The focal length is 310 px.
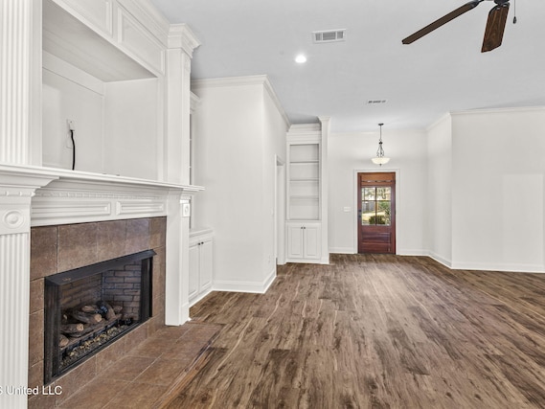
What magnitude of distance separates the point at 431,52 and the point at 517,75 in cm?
157

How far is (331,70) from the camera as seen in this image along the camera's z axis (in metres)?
3.91

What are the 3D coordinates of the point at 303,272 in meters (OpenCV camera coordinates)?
(0.56, 1.21, 5.42)

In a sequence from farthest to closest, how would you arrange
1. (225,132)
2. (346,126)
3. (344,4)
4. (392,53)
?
(346,126), (225,132), (392,53), (344,4)

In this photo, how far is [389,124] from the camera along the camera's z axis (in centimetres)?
654

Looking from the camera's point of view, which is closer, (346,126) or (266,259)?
(266,259)

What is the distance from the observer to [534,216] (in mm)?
5235

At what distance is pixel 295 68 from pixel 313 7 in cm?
124

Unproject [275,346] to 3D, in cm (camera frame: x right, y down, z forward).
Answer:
(3, 121, 261)

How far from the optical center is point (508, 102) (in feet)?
16.4

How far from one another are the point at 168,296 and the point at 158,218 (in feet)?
2.50

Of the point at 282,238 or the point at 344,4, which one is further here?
the point at 282,238

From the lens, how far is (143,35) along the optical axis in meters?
2.64

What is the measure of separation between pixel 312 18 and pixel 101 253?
265 cm

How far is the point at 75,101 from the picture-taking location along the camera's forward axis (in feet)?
8.33

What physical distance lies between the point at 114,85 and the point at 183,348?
2422 mm

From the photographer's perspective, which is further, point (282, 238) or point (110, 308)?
point (282, 238)

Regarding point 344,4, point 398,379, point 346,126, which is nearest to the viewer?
point 398,379

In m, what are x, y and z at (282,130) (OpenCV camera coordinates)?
(0.19, -1.42, 5.86)

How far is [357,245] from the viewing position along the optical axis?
24.0 ft

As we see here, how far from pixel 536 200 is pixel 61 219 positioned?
6.83 m

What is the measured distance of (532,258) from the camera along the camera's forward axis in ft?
17.3

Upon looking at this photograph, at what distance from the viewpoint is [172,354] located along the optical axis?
2422 millimetres
